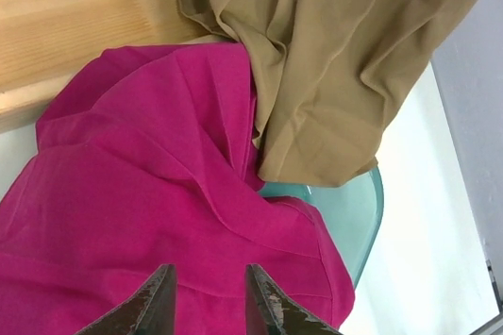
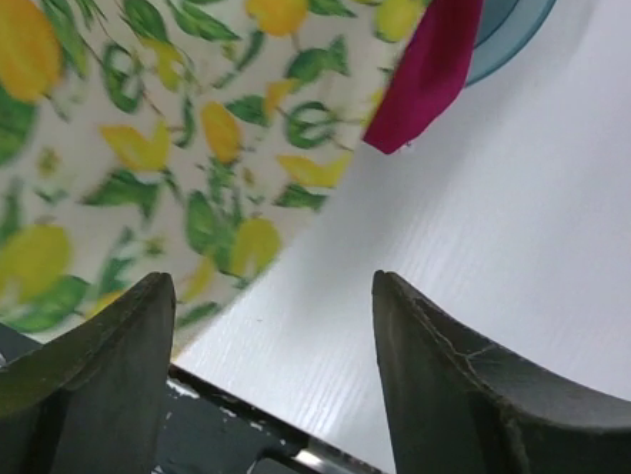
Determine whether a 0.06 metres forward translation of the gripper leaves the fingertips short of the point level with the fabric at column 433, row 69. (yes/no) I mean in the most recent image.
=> yes
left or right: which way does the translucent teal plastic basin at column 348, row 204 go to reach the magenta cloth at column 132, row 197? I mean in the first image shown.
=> left
